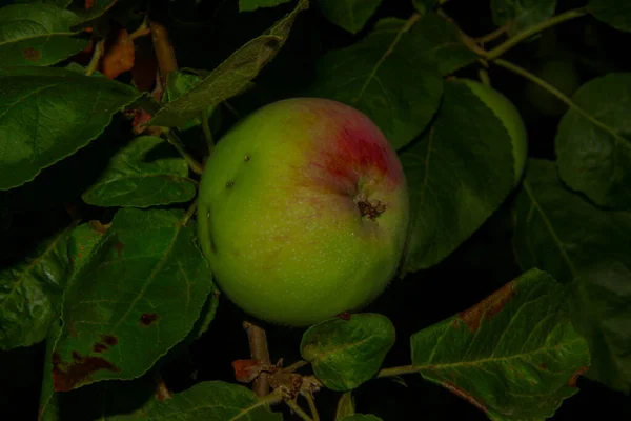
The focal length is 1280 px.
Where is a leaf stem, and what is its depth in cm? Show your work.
Pixel: (534, 31)
Edges: (486, 56), (583, 7)
Size in the image = √((583 - 486)² + (56 - 7)²) = 109 px
Real size ≈ 4.2 cm
Distance = focal length · real size / size in the image = 1280 · 4.2 / 109 = 49.3 cm
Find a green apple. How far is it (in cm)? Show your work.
Pixel: (303, 212)
Edges: (284, 323), (322, 100)
Size in the image = √((322 - 284)² + (323 - 100)²) = 226 px
Real size ≈ 6.7 cm
Distance = focal length · real size / size in the image = 1280 · 6.7 / 226 = 37.9 cm
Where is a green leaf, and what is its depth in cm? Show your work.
Pixel: (454, 176)
Edges: (427, 266), (477, 98)
Size in the image = √((477 - 427)² + (266 - 98)²) = 175 px
Real size ≈ 6.3 cm
Distance = focal length · real size / size in the image = 1280 · 6.3 / 175 = 46.1 cm
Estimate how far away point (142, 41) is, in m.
0.447
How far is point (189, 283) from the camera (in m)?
0.390
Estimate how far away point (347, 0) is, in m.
0.447
